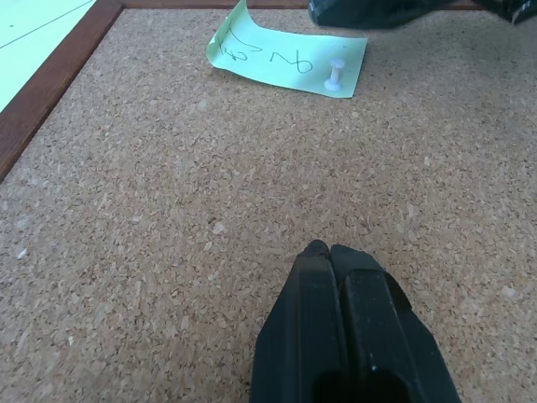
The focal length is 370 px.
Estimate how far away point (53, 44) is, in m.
0.217
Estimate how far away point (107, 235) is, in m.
0.113
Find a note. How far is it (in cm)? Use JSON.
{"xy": [284, 58], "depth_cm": 17.6}
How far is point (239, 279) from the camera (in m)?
0.104
